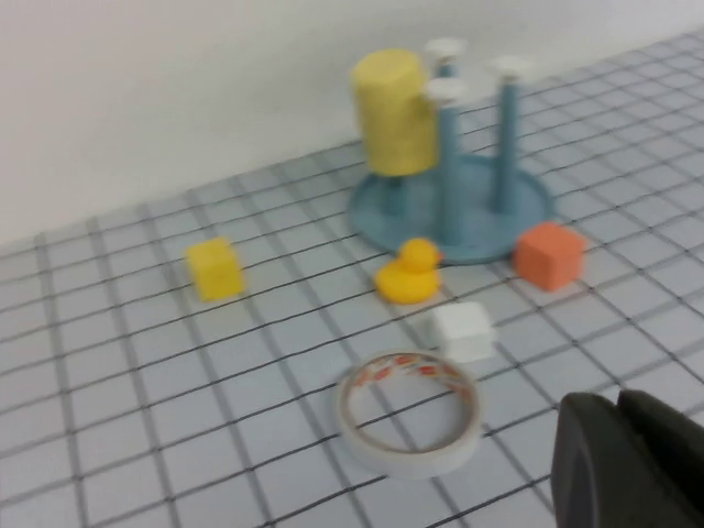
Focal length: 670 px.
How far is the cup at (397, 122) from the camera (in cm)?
55.4
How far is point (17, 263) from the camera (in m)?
0.604
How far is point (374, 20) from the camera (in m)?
0.709
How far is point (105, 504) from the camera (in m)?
0.389
